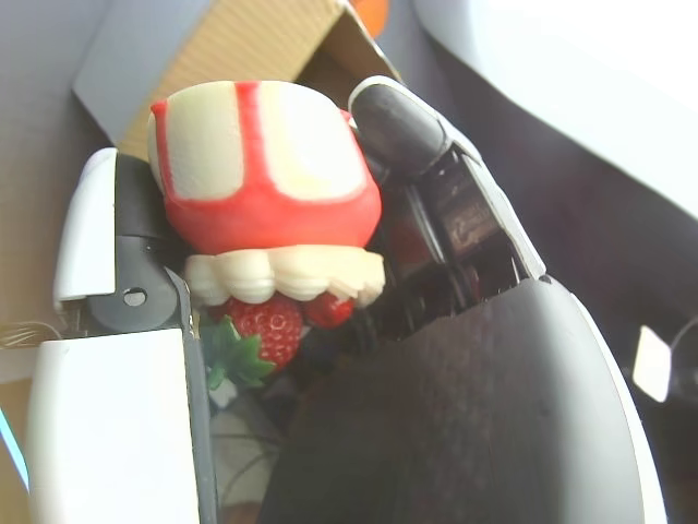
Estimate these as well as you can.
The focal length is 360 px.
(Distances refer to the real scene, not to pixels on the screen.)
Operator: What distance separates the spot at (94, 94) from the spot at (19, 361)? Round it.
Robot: roughly 33 centimetres
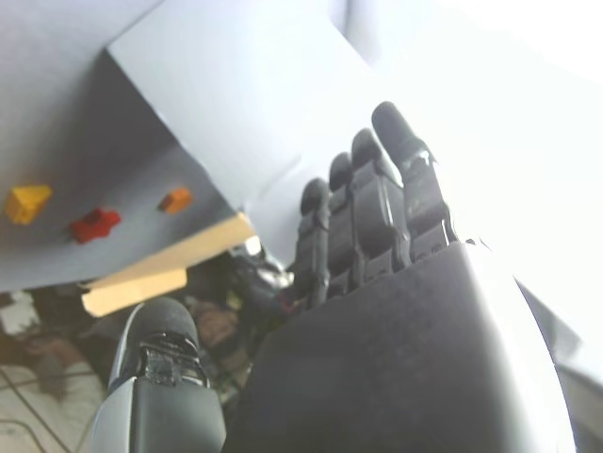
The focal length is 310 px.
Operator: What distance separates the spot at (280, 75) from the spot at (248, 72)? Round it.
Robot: roughly 2 centimetres
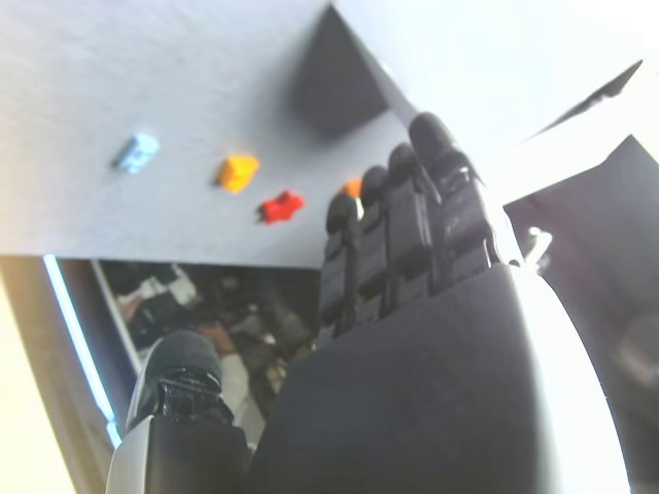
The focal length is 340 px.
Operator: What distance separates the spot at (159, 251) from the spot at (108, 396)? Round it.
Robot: roughly 26 centimetres
